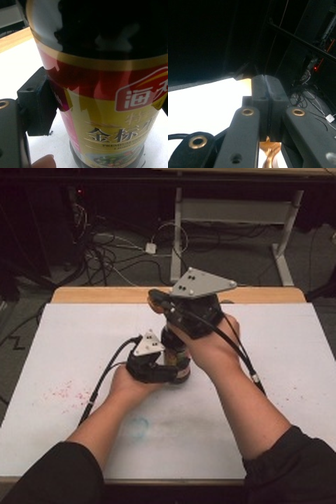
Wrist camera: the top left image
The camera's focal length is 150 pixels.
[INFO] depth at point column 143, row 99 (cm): 7
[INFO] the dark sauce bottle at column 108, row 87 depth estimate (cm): 6
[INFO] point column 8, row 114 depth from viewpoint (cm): 7
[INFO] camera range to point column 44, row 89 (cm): 8
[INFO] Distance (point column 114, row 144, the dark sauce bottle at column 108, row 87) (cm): 5
